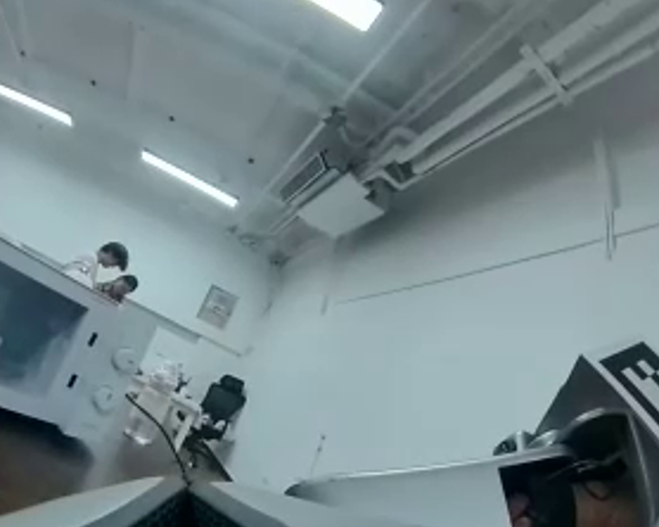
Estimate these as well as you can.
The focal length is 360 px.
The front-to-back separation from point (494, 345) back to point (276, 219) is 8.7 feet.
The camera depth at point (250, 271) is 16.3 feet.
Measured point to point, point (354, 314) and point (356, 195) are 3.3 feet apart.
From the look of it, point (354, 314) is 10.5 feet from the camera.
Point (344, 378) has a depth from the camera of 9.2 feet.
The distance from the camera to point (356, 195) is 10.5 feet.
